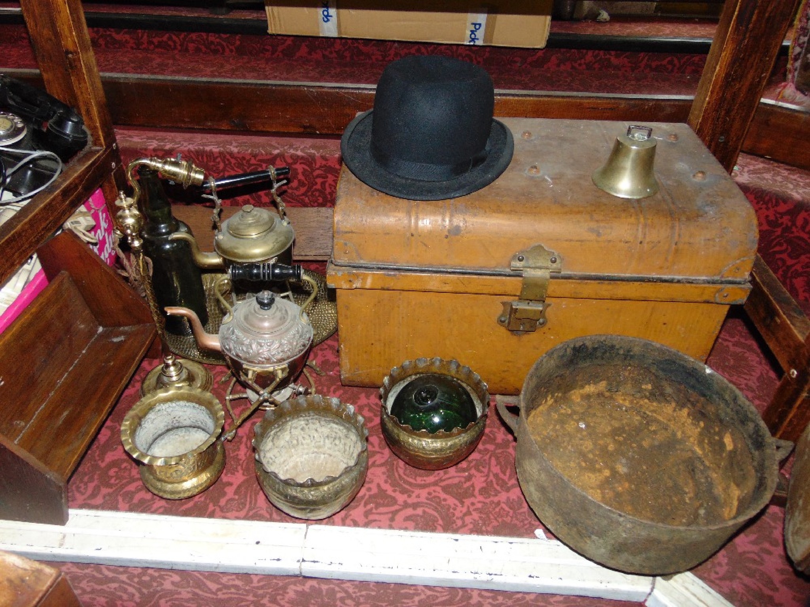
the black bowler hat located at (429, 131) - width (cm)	24.3
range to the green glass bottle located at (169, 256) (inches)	51.8
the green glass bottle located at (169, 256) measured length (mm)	310
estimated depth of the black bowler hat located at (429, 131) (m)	1.138
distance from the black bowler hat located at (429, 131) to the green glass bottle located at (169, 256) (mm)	525
